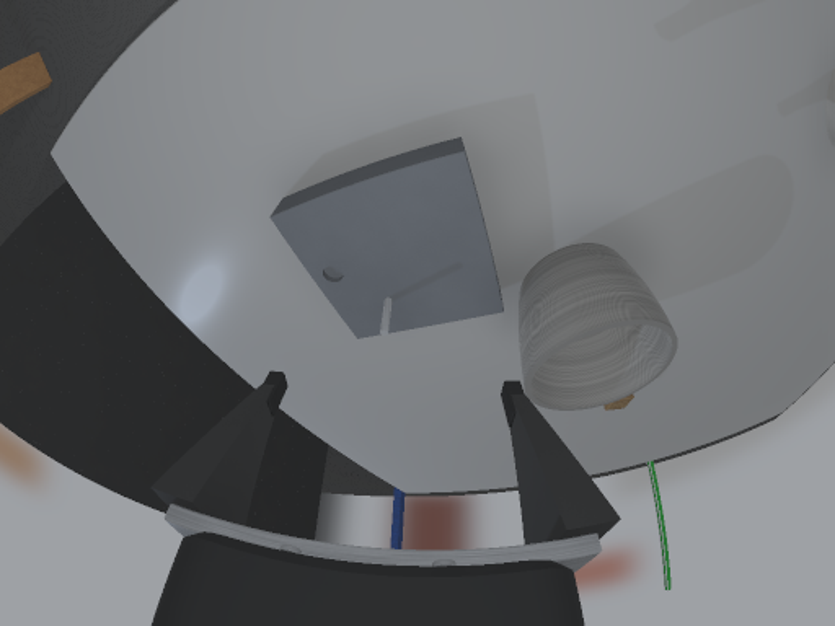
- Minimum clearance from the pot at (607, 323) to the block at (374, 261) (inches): 0.4
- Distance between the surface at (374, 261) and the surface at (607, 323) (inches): 5.1
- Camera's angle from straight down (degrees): 49
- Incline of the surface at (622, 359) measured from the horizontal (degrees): 86
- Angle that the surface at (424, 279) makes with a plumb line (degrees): 90
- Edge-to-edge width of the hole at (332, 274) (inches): 0.5
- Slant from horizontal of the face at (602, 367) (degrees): 86
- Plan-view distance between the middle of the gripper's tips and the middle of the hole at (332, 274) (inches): 1.8
